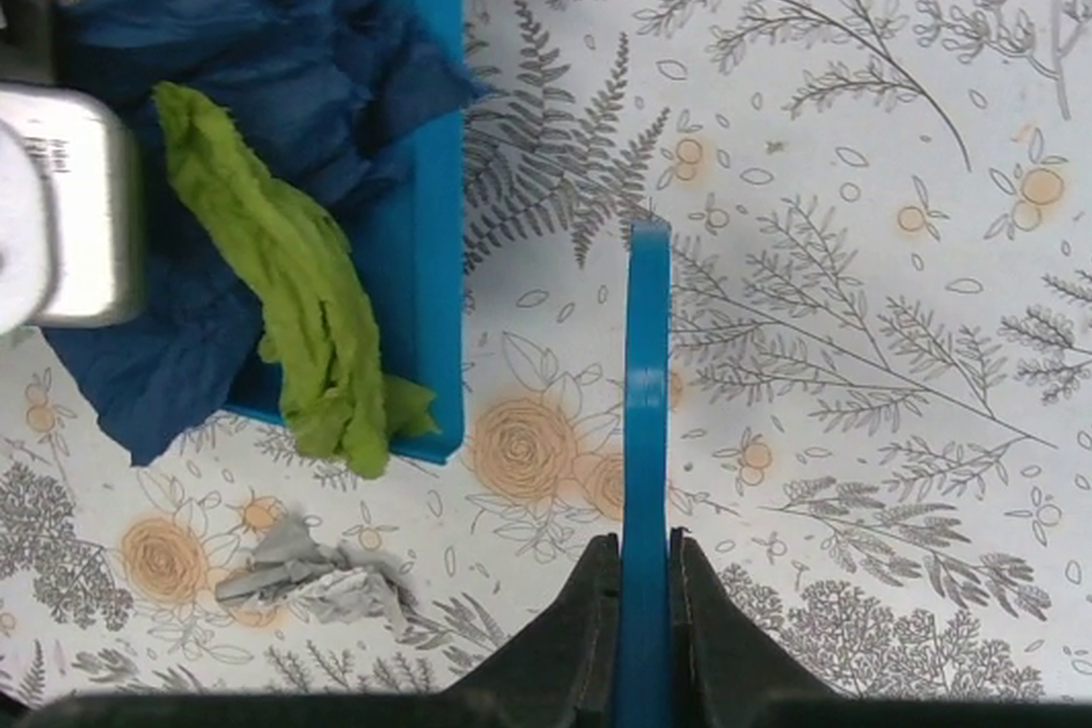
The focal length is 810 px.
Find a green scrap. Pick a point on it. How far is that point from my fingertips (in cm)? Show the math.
Where the fingertips would meet: at (648, 553), depth ≈ 14.9 cm
Green scrap: at (271, 230), depth ≈ 16.7 cm
Ahead = object depth - fingertip depth = 16.7 - 14.9 = 1.8 cm
Right of the fingertips ≈ -7.9 cm
Down from the fingertips ≈ -6.5 cm
Straight-line distance = √(ahead² + right² + down²) = √(1.8² + (-7.9)² + (-6.5)²) = 10.4 cm
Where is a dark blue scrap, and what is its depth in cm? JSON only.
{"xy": [324, 76], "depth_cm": 17.3}
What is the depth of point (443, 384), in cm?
20.9
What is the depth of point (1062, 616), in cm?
29.6
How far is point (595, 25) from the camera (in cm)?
26.9
